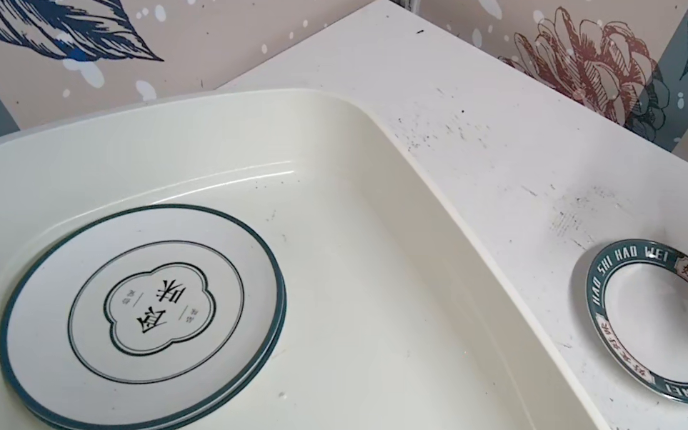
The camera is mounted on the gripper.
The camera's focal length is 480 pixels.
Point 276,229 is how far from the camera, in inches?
19.1 inches
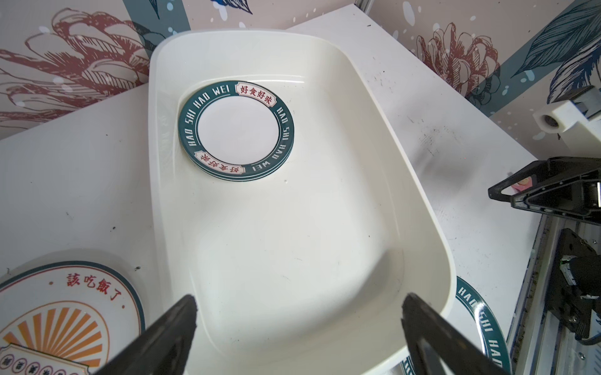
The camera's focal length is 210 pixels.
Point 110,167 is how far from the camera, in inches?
12.1 inches
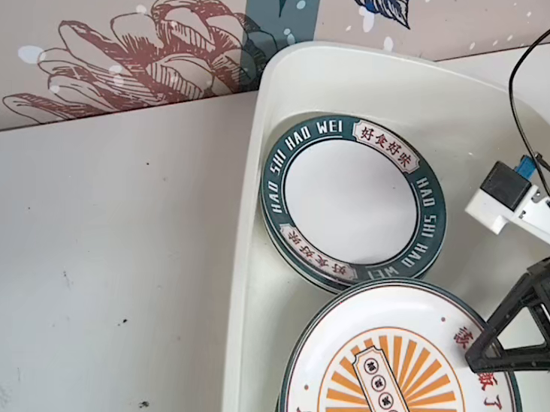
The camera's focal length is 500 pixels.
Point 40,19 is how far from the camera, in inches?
17.1 inches
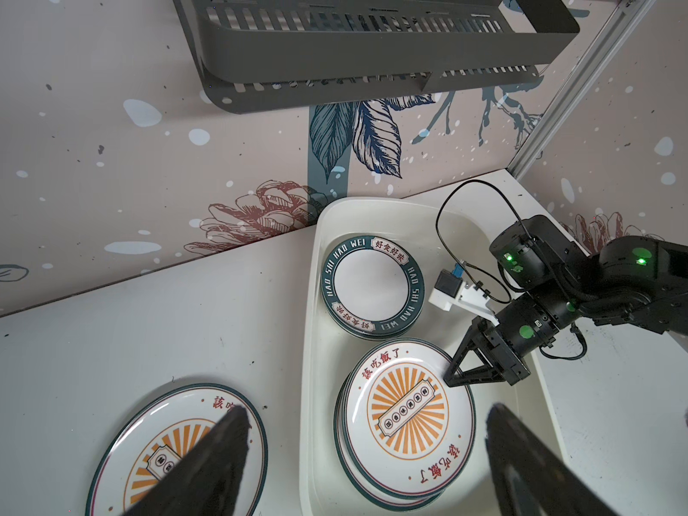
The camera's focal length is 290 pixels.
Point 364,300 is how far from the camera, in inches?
19.3 inches
